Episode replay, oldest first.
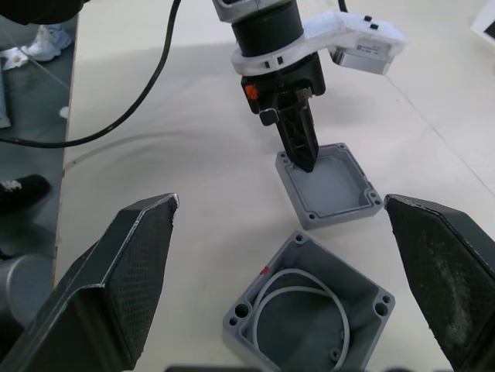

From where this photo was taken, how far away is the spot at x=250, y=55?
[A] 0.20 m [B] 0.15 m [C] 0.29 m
[A] 0.20 m
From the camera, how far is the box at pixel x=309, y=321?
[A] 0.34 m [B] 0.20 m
[B] 0.20 m
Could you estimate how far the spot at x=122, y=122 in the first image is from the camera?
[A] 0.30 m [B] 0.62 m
[A] 0.30 m
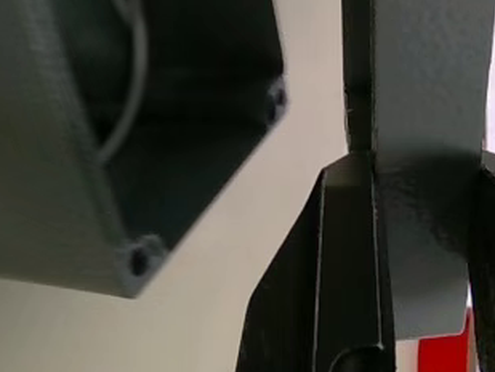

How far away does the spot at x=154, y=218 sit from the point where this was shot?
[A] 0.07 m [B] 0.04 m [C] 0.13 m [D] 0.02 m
[C] 0.13 m
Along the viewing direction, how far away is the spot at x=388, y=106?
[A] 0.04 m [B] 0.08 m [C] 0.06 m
[B] 0.08 m
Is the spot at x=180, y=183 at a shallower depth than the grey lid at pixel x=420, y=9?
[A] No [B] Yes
[A] No
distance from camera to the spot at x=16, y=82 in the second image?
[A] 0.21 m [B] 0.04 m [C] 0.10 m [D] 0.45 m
[C] 0.10 m
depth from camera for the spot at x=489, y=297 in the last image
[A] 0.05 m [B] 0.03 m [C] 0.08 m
[C] 0.08 m
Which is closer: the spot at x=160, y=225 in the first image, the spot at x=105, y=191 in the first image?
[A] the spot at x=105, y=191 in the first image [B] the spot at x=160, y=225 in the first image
[B] the spot at x=160, y=225 in the first image
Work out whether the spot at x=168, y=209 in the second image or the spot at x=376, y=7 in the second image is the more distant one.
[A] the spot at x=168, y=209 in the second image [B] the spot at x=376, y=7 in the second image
[A] the spot at x=168, y=209 in the second image
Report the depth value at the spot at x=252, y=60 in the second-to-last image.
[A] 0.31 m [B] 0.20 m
[B] 0.20 m
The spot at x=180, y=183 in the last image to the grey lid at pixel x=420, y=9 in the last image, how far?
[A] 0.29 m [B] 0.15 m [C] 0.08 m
[C] 0.08 m
